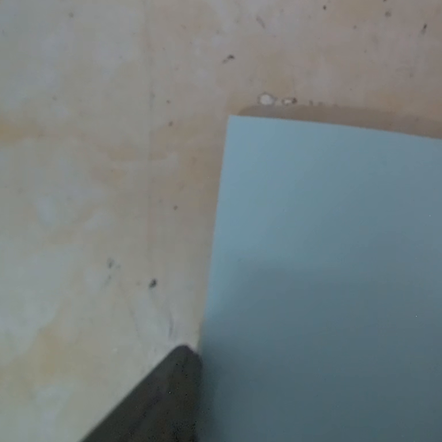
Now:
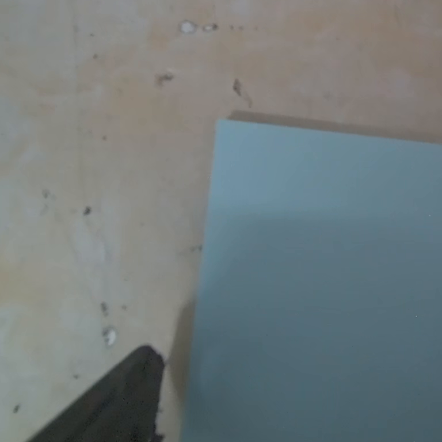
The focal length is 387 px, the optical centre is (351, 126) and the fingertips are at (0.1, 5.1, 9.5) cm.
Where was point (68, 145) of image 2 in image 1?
[137, 213]
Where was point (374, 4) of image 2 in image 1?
out of view
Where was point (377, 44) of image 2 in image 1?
out of view
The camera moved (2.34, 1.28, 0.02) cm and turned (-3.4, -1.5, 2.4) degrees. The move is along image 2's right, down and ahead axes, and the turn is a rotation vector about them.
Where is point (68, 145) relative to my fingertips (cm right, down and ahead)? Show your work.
In image 1: (137, 213)
Lens distortion: small
Without the rotation = (137, 213) rotated by (3.4, 1.5, -2.4) degrees = (156, 197)
Parallax in x = 156 − 68 = 88 px
Pixels from centre = 156 − 351 = -195 px
Depth = (focal length × move right − pixels from centre × move ahead) / parallax = (387 × 2.34 − (-195) × 0.02) / 88 = (905.58 − (-3.9)) / 88 = 909.48 / 88 = 10.3 cm
Right of the camera = (x − centre x) × depth / focal length = (68 − 351) × 10.3 / 387 = -7.5 cm
Down from the camera = (y − centre y) × depth / focal length = (145 − 126) × 10.3 / 387 = 0.5 cm
From the fingertips = (right, down, depth) − fingertips = (-7.5, 0.5, 10.3) − (0.1, 5.1, 9.5) = (-7.6, -4.6, 0.8) cm
Would closing now pinch that exact spot? no
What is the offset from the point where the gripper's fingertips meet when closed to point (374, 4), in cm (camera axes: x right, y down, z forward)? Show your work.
In image 1: out of view, so can't triangulate
Depth by eye ≈ 10.1 cm
Right of the camera ≈ 0.6 cm
Down from the camera ≈ -3.0 cm
From the fingertips = (right, down, depth) − fingertips = (0.6, -3.0, 10.1) − (0.1, 5.1, 9.5) = (0.5, -8.1, 0.6) cm
Would closing now pinch that exact spot? no
